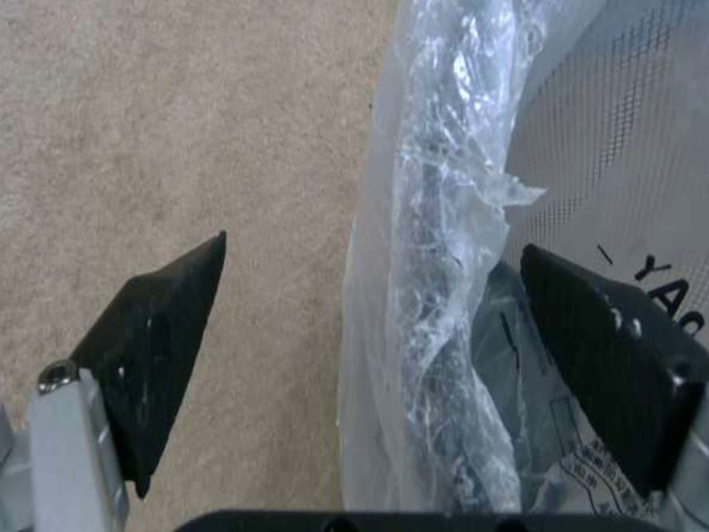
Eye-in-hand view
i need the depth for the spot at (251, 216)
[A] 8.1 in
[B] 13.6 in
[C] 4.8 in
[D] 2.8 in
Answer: [B] 13.6 in
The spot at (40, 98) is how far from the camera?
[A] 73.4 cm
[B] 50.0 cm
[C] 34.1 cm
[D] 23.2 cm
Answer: [C] 34.1 cm
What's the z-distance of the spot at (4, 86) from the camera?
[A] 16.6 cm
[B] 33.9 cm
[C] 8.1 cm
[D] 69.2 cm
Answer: [B] 33.9 cm
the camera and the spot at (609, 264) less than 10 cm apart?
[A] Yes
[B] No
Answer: [B] No
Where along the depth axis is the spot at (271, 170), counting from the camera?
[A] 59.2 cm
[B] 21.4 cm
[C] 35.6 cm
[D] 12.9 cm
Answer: [C] 35.6 cm
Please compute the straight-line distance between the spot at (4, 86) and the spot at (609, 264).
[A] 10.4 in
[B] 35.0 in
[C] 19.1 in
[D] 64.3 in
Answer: [C] 19.1 in
